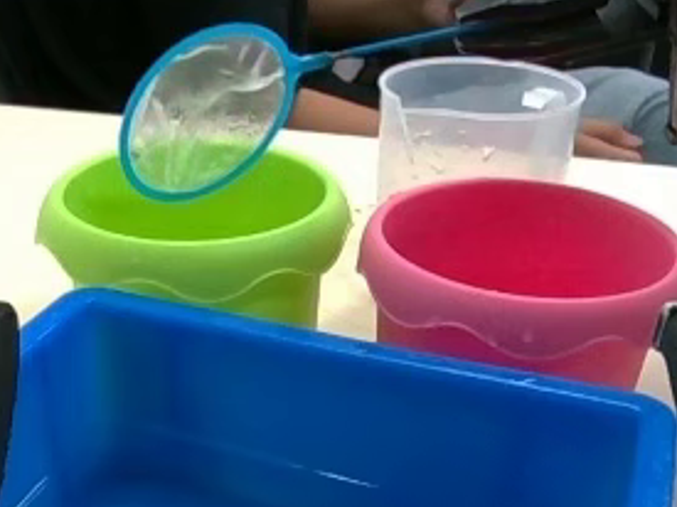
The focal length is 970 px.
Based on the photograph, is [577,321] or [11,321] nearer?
[11,321]

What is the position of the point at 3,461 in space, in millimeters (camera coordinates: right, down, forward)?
(-33, 20, 91)

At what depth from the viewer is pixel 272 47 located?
1.237ft

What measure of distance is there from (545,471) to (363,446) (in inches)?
2.19

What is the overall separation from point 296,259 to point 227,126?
0.073 meters

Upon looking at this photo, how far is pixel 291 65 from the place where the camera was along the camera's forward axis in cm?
38.0

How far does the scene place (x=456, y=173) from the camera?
37.7 cm

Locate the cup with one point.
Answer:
[483,119]

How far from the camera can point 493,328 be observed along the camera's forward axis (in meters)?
0.299

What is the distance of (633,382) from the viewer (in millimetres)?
322

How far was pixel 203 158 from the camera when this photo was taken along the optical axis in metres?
0.381

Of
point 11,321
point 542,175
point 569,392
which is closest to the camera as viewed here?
point 11,321

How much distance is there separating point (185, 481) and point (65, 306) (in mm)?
72

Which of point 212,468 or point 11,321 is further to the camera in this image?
point 212,468

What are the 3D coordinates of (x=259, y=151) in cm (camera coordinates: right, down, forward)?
(-3.2, -3.9, 38.5)

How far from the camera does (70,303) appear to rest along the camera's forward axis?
307 mm

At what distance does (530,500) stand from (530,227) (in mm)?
116

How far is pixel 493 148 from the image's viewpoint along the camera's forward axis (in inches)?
14.32
